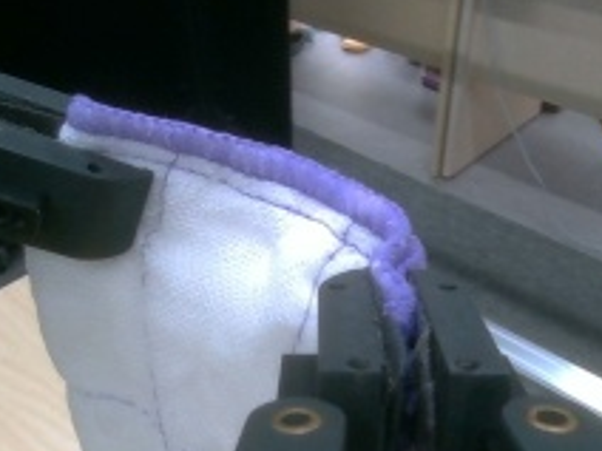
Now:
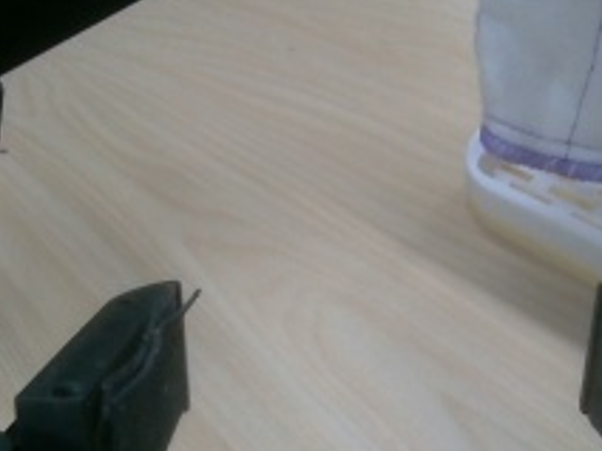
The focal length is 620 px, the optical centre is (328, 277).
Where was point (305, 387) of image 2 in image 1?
out of view
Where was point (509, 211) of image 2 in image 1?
out of view
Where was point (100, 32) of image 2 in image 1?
out of view
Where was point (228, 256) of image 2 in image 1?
out of view
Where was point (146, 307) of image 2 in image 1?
on the gripper
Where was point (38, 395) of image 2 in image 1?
on the gripper
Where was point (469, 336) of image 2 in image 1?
out of view
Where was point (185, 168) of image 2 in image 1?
out of view
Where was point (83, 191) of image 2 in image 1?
out of view
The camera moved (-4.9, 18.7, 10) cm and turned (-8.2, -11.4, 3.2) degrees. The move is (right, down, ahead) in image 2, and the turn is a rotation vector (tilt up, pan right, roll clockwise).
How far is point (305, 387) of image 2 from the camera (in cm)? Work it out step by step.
In image 1: out of view, so can't triangulate
Depth by eye: about 24.7 cm
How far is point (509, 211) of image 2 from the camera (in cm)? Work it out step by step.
In image 1: out of view, so can't triangulate
Depth by eye: about 26.0 cm
